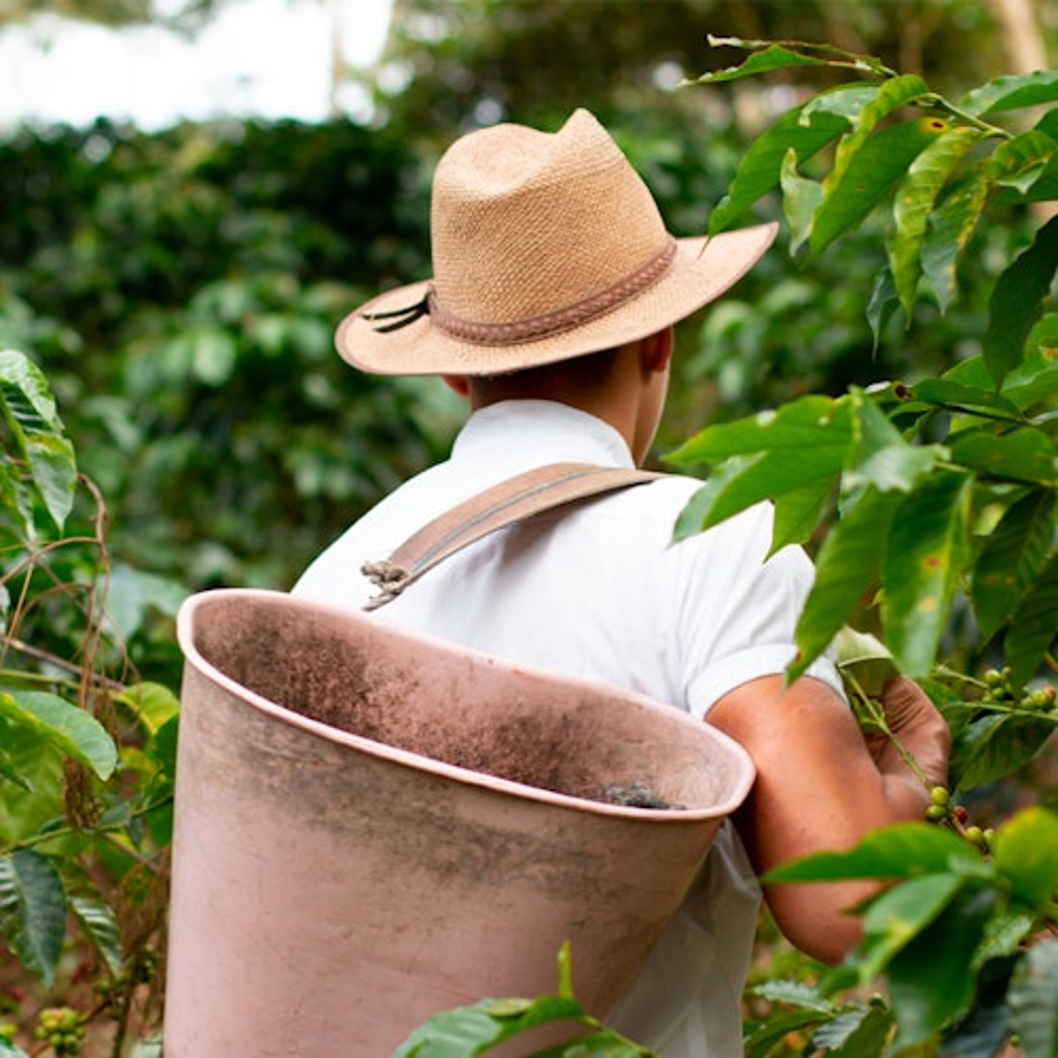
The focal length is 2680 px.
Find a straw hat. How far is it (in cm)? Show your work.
Position in the image: (540, 259)
Endpoints: (341, 326), (773, 225)
Apparent size = √((773 − 341)² + (326 − 225)²) = 444 px
Actual size ≈ 32.8 cm
Depth = focal length × actual size / apparent size = 2680 × 32.8 / 444 = 198.0 cm
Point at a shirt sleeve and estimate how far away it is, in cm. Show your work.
Position in the image: (739, 608)
Endpoints: (703, 716), (752, 508)
Apparent size = √((752 − 703)² + (716 − 508)²) = 214 px
Actual size ≈ 14.1 cm
Depth = focal length × actual size / apparent size = 2680 × 14.1 / 214 = 176.6 cm
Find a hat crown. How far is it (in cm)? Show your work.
Position in the image: (538, 221)
Endpoints: (434, 252), (646, 189)
Apparent size = √((646 − 434)² + (252 − 189)²) = 221 px
Actual size ≈ 16.3 cm
Depth = focal length × actual size / apparent size = 2680 × 16.3 / 221 = 197.7 cm
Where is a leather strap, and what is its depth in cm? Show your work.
Position in the image: (494, 519)
Endpoints: (367, 576), (663, 475)
Apparent size = √((663 − 367)² + (576 − 475)²) = 313 px
Actual size ≈ 21.6 cm
Depth = focal length × actual size / apparent size = 2680 × 21.6 / 313 = 184.9 cm
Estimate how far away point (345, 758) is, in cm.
163.0
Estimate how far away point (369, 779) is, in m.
1.627
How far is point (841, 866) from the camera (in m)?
1.349
